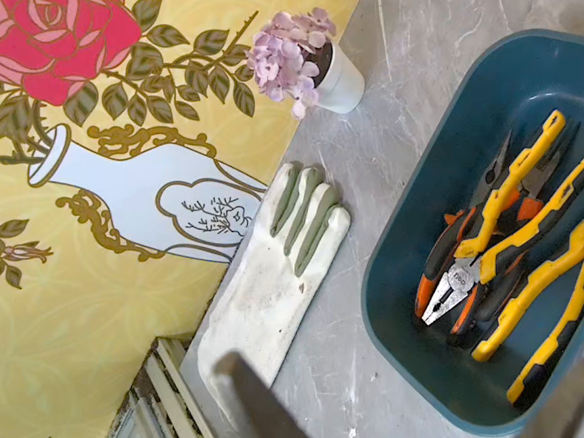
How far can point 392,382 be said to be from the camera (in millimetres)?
383

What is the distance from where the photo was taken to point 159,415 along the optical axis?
62.1 centimetres

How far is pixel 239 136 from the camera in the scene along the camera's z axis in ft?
2.014

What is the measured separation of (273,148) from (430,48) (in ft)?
0.853

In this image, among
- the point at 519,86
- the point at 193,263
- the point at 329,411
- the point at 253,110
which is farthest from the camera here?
the point at 193,263

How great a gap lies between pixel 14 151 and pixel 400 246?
38.6 centimetres

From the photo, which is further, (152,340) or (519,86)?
(152,340)

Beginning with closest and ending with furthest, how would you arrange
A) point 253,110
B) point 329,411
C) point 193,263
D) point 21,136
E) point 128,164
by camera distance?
point 329,411 → point 21,136 → point 128,164 → point 253,110 → point 193,263

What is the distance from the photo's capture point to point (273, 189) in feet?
1.855

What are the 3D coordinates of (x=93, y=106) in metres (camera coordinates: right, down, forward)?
(-0.189, -0.107, 0.534)

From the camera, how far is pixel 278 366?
0.485m

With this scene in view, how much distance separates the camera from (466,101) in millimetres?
331

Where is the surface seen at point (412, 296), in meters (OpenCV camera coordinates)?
(0.099, 0.059, 0.363)

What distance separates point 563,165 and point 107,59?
0.449m

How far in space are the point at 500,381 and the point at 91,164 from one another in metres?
0.459

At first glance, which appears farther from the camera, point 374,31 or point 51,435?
point 51,435

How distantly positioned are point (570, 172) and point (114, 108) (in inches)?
17.98

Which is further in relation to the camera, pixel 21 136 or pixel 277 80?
pixel 21 136

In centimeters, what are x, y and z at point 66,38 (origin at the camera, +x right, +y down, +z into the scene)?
(-20.0, -15.9, 50.2)

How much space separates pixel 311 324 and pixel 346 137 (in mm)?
191

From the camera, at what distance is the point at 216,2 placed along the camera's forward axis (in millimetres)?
542

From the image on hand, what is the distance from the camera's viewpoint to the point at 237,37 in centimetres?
56.4

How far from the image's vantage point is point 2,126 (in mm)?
511
